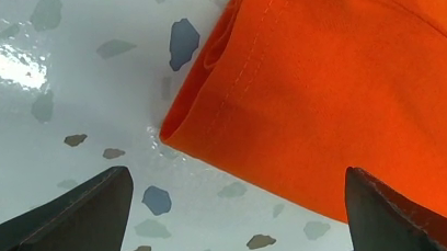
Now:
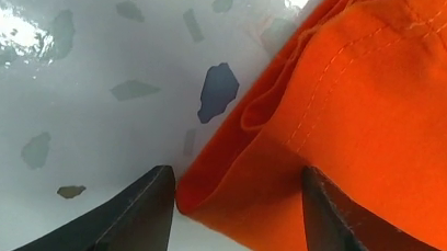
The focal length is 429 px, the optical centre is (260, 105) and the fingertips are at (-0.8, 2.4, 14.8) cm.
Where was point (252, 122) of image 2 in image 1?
[211, 62]
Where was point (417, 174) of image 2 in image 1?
[365, 97]
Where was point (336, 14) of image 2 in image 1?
out of view
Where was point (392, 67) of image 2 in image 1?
[319, 3]
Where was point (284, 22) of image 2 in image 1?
out of view
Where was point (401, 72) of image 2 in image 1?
[328, 6]
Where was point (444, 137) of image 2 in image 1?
[379, 61]
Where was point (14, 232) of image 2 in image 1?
[33, 180]
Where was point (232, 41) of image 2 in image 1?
out of view
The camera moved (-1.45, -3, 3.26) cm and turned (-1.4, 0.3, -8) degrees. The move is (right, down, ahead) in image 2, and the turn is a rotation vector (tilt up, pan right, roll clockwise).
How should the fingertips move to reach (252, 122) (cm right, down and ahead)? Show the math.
Match in image 1: (211, 62)
Lens distortion: small
Corrected for the turn = (211, 62) rotated by (1.4, -0.3, 8) degrees = (216, 45)
Shift in y = 45 − 122 = -77 px
Pixels from centre = 45 − 105 = -60 px
Depth = (focal length × move down − pixels from centre × move ahead) / shift = (429 × (-3) − (-60) × 3.26) / (-77) = (-1287 − (-195.6)) / (-77) = -1091.4 / (-77) = 14.2 cm
Right of the camera = (x − centre x) × depth / focal length = (252 − 260) × 14.2 / 429 = -0.3 cm
Down from the camera = (y − centre y) × depth / focal length = (122 − 105) × 14.2 / 429 = 0.6 cm
Offset = (right, down, depth) − fingertips = (-0.3, 0.6, 14.2) − (-0.8, 2.4, 14.8) = (0.5, -1.8, -0.6) cm
Would the fingertips close on that exact spot? maybe
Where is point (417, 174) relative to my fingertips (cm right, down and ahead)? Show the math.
Match in image 1: (365, 97)
Lens distortion: small
Corrected for the turn = (365, 97) rotated by (1.4, -0.3, 8) degrees = (363, 101)
Shift in y = 101 − 174 = -73 px
Pixels from centre = 101 − 105 = -4 px
Depth = (focal length × move down − pixels from centre × move ahead) / shift = (429 × (-3) − (-4) × 3.26) / (-73) = (-1287 − (-13.04)) / (-73) = -1273.96 / (-73) = 17.5 cm
Right of the camera = (x − centre x) × depth / focal length = (417 − 260) × 17.5 / 429 = 6.4 cm
Down from the camera = (y − centre y) × depth / focal length = (174 − 105) × 17.5 / 429 = 2.8 cm
Offset = (right, down, depth) − fingertips = (6.4, 2.8, 17.5) − (-0.8, 2.4, 14.8) = (7.2, 0.4, 2.7) cm
Would the fingertips close on that exact spot? no
